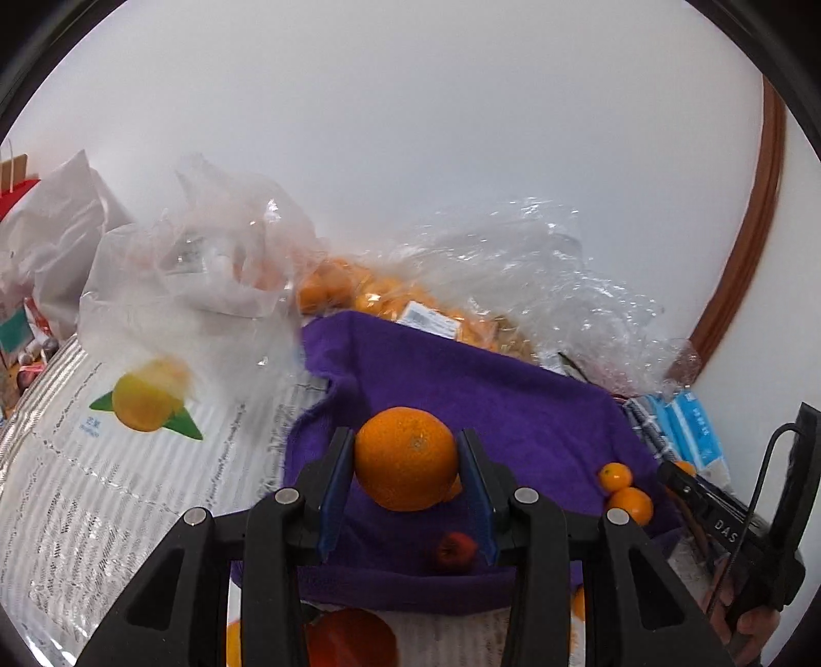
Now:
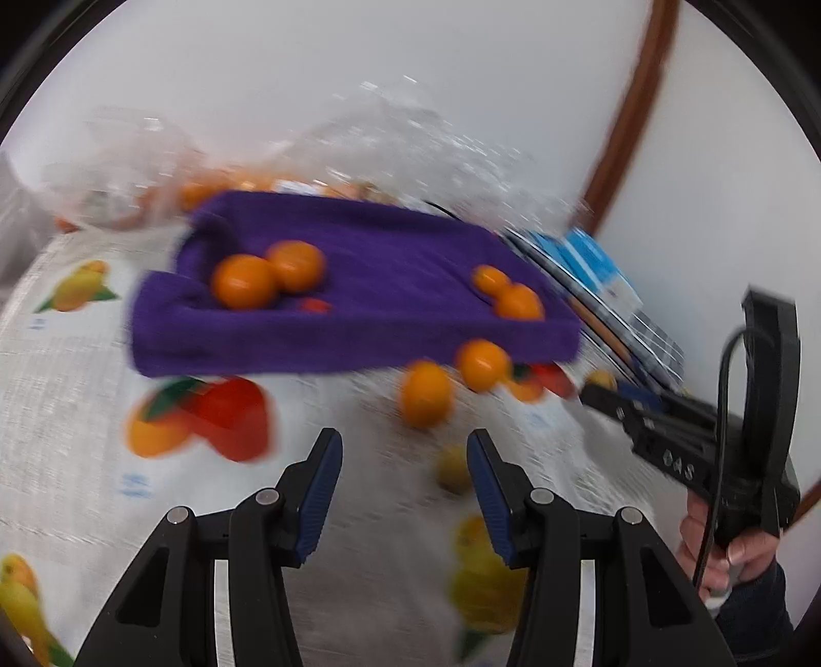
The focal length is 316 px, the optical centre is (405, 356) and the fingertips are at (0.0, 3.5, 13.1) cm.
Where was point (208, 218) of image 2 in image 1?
[332, 392]
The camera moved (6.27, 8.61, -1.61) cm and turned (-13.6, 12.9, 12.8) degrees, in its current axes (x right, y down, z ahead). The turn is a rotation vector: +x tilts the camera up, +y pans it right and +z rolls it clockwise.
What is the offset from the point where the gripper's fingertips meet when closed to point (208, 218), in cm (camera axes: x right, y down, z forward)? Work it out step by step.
In image 1: (332, 392)
Lens distortion: too large to triangulate
Depth ≈ 17.2 cm
Right of the camera ≈ -13.7 cm
Down from the camera ≈ -9.6 cm
Offset = (right, down, depth) - fingertips = (-13.7, -9.6, 17.2) - (0.0, 3.5, 13.1) = (-13.7, -13.1, 4.1) cm
Would the fingertips close on that exact spot? no
